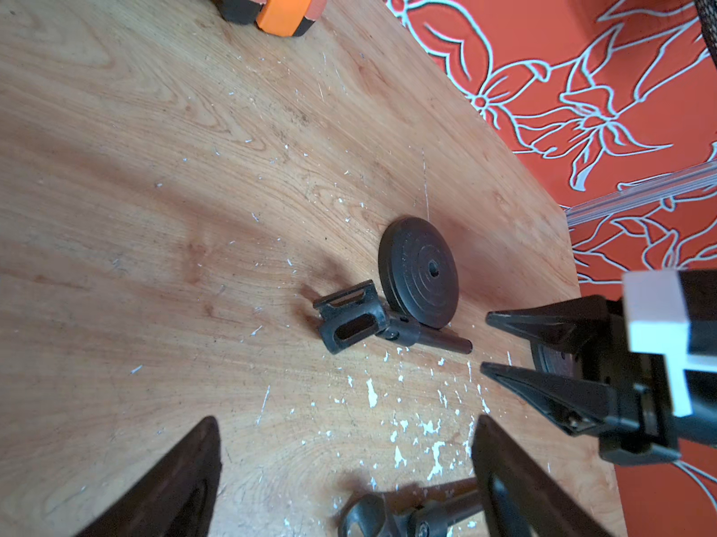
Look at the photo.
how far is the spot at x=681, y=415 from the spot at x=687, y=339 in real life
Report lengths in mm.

50

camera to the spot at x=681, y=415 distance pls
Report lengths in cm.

19.6

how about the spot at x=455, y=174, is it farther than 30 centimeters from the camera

yes

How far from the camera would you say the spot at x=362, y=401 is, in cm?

24.1

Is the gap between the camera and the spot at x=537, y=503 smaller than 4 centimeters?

no

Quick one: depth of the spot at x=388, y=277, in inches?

11.2

